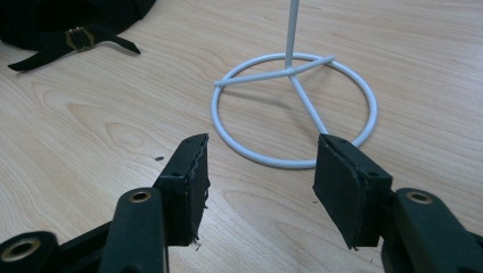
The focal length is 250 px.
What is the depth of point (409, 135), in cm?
18.1
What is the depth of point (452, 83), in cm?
21.2
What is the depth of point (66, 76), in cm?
26.8
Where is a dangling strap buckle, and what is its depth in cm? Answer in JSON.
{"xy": [79, 41], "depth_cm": 29.5}
